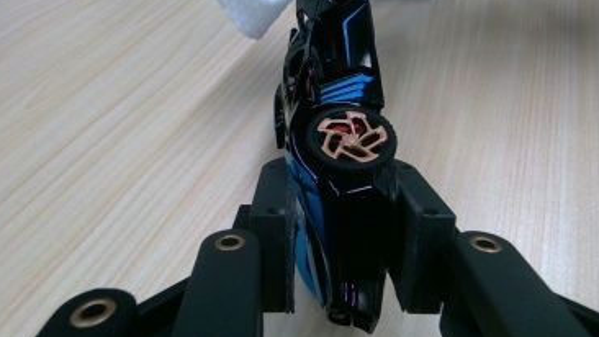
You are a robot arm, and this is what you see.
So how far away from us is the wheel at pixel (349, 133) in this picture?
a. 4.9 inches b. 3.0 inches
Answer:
b. 3.0 inches
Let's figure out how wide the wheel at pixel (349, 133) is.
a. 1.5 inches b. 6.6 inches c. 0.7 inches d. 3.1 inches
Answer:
c. 0.7 inches
